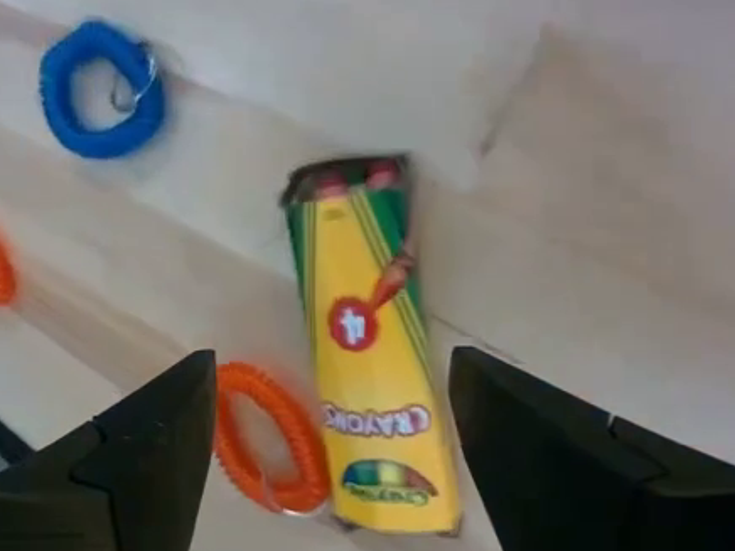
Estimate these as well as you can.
Determine whether the yellow crayon packet is narrower than 5.7 cm. (Y/N)
Y.

how long the yellow crayon packet in real life
(in cm)
10.5 cm.

